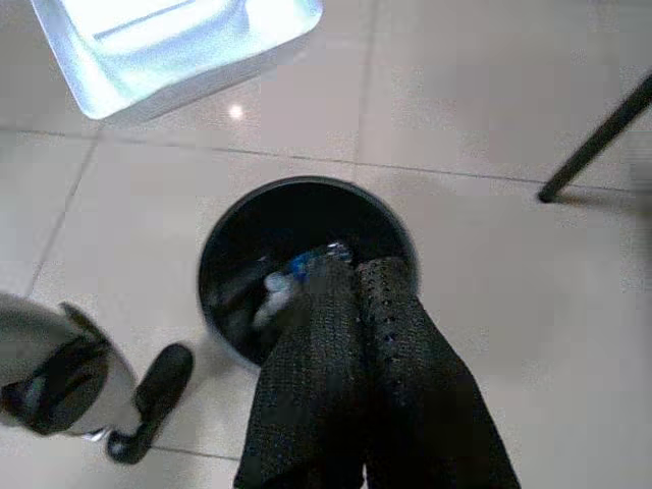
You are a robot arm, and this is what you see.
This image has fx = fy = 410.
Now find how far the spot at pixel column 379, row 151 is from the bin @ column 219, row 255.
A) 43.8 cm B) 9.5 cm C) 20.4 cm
A)
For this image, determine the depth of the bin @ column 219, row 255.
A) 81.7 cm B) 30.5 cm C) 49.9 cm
C)
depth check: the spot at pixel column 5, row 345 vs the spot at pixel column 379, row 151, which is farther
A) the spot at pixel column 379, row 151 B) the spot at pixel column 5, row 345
A)
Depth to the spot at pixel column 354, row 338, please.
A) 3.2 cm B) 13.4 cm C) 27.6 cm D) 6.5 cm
D)
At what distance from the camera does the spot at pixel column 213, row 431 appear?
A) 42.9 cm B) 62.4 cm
B)
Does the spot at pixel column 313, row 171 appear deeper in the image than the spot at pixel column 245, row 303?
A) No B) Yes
B)
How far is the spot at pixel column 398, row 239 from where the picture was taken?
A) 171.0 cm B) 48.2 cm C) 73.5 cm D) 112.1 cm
B)
